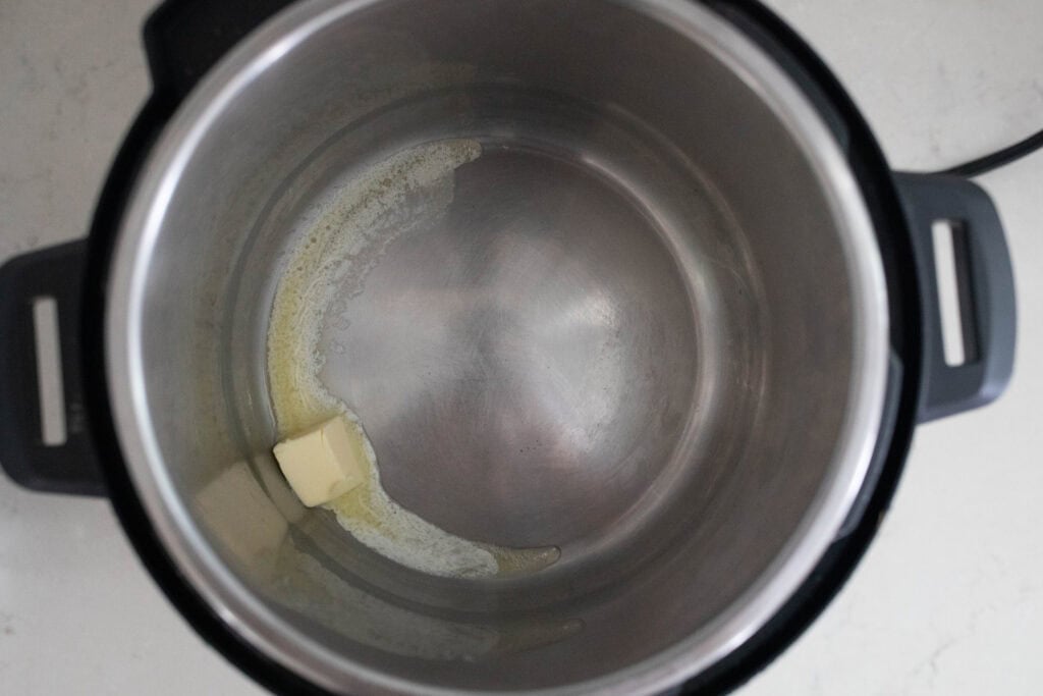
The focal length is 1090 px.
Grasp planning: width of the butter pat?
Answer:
33 millimeters
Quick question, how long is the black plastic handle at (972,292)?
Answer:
78 millimeters
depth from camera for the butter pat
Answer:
436 millimeters
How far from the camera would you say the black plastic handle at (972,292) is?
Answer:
383 millimeters
